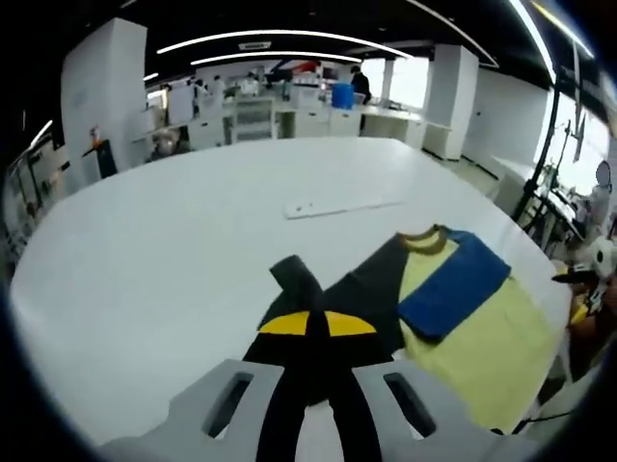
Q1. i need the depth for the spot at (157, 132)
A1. 150.0 cm, roughly.

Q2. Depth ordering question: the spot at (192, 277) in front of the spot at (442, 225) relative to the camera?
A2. Yes.

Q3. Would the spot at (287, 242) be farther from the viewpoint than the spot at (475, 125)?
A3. No.

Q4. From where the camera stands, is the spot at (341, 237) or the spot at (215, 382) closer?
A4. It looks like the spot at (215, 382) is nearer.

